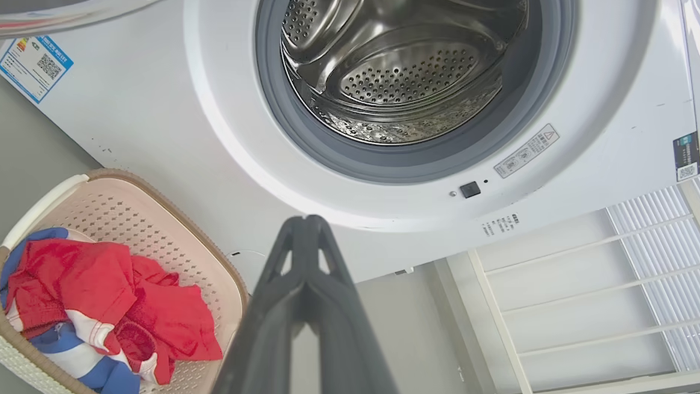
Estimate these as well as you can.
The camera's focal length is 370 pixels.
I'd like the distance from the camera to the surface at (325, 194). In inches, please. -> 21.6 in.
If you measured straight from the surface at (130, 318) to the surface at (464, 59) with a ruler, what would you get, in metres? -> 0.737 m.
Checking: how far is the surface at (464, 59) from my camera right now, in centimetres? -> 75.6 cm.
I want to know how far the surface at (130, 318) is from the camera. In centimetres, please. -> 42.4 cm.
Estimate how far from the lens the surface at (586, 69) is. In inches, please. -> 16.3 in.
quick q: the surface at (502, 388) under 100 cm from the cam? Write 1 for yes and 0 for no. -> 0
